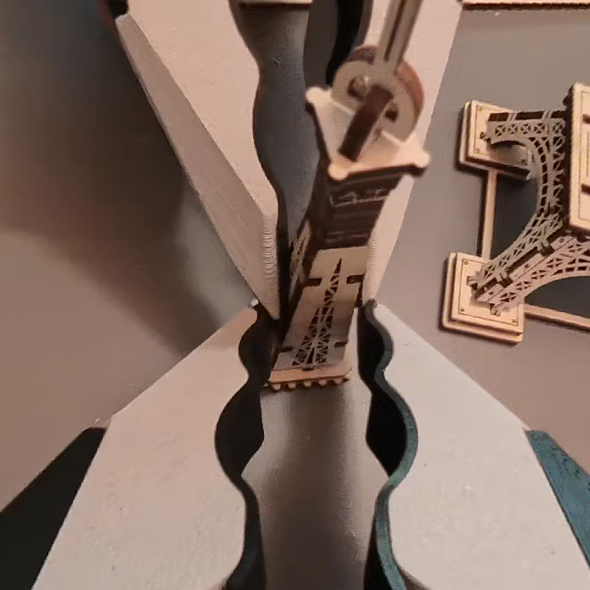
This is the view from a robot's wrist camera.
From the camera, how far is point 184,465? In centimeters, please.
8.5 centimeters.

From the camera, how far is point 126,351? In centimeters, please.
16.0 centimeters.

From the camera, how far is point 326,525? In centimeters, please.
14.8 centimeters.

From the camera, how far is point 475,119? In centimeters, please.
20.3 centimeters.

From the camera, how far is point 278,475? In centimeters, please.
15.2 centimeters.

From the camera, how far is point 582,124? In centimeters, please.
16.6 centimeters.

